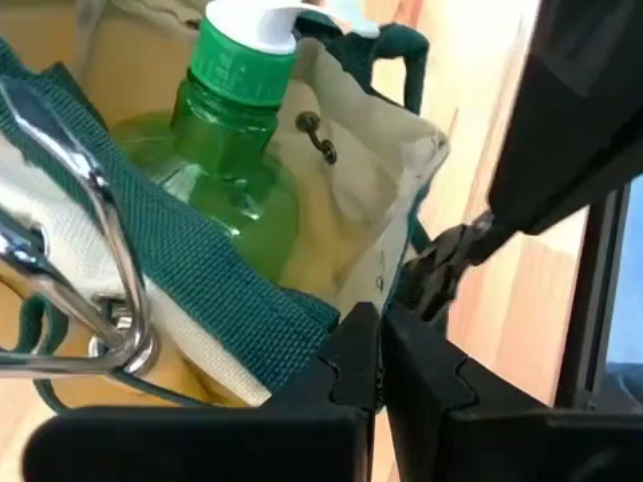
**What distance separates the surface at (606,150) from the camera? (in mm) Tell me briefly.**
It's about 88 millimeters away.

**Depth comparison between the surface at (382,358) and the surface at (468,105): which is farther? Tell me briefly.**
The surface at (468,105) lies farther out.

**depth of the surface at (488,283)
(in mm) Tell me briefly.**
Around 283 millimeters.

